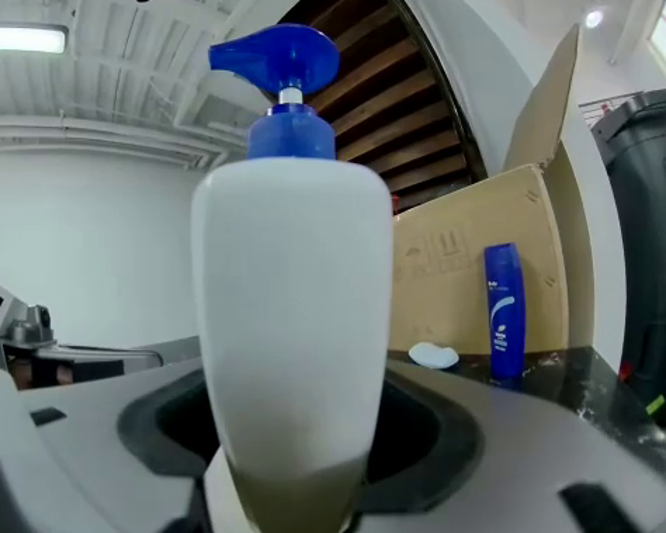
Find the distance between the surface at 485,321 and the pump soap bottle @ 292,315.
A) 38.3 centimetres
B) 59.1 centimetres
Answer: A)
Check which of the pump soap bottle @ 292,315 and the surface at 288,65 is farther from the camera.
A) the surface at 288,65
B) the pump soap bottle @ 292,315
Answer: A)
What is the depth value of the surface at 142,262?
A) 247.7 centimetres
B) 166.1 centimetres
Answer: B)
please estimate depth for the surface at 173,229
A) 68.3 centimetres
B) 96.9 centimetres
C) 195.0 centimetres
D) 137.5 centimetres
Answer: C)
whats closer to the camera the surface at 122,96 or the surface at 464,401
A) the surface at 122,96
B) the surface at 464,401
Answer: B)
